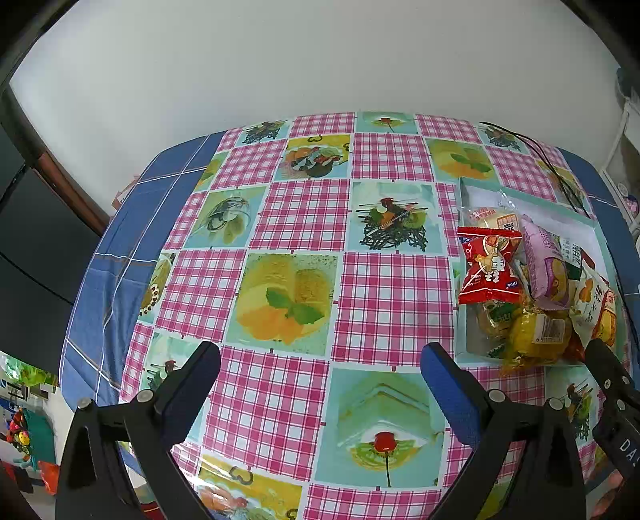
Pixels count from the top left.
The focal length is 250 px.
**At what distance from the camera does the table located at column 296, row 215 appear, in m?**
0.319 meters from the camera.

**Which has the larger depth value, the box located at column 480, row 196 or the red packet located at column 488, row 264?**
The box is the more distant one.

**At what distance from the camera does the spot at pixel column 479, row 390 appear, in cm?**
That's 6.6 centimeters.

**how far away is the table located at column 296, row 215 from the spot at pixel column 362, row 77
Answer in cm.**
It comes to 32.2 centimeters.

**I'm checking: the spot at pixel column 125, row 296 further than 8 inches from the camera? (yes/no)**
yes

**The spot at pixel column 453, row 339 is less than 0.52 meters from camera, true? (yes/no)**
yes

